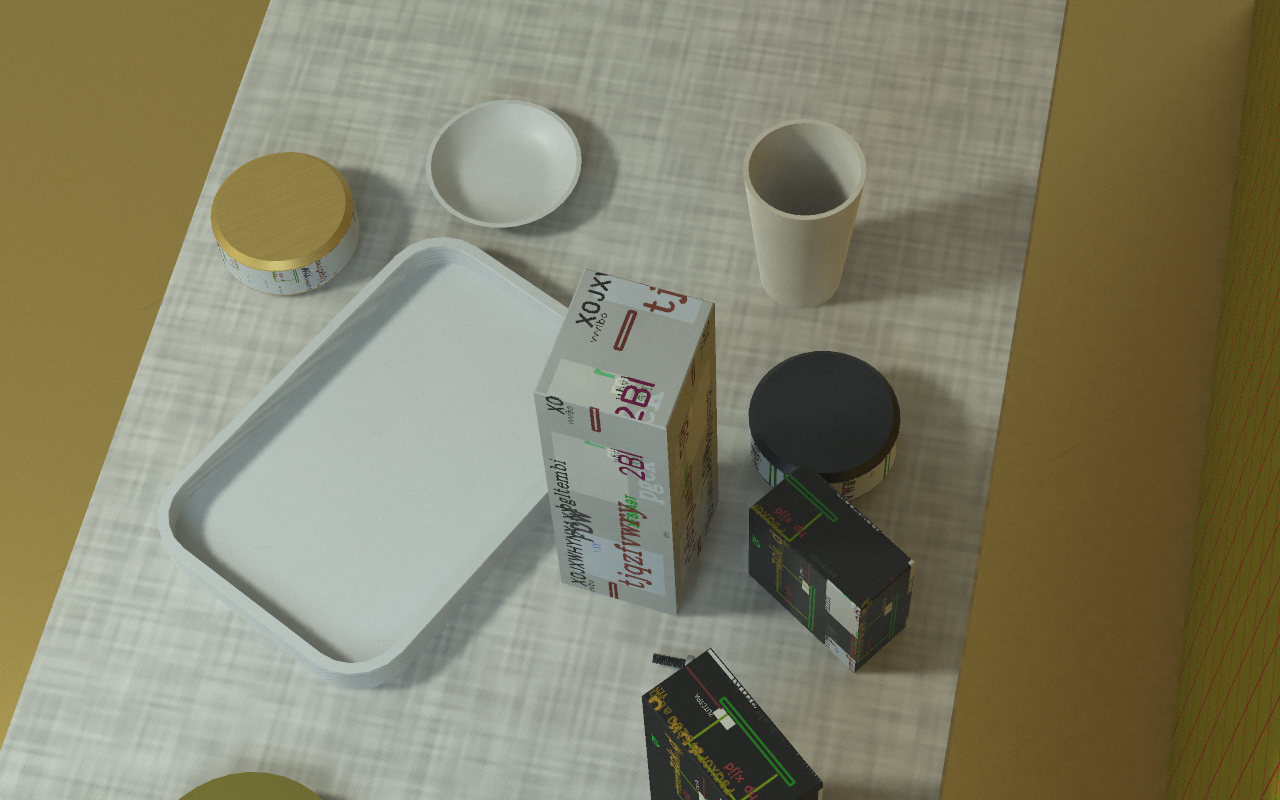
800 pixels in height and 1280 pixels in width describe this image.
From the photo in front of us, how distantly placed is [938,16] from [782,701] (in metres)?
0.477

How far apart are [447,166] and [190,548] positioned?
288 mm

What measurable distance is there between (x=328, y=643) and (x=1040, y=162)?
52.0cm

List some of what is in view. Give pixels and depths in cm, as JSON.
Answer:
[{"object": "cup", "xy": [803, 185], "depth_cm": 142.5}]

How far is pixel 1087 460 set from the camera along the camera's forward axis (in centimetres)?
220.3

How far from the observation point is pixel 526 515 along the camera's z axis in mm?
1363

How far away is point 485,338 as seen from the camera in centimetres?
144.2

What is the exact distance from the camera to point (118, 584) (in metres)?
1.374

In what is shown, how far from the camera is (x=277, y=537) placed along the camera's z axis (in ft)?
4.534

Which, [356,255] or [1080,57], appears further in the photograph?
[1080,57]

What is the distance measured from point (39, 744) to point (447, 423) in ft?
0.946

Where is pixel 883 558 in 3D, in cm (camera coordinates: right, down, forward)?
(12.7, 8.2, 127.6)

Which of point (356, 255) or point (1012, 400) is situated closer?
point (356, 255)

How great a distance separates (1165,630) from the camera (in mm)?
2118

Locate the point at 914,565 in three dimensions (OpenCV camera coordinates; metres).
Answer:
(0.143, 0.086, 1.277)

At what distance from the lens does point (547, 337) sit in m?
1.441

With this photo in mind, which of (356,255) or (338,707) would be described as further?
(356,255)

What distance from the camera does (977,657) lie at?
83.15 inches
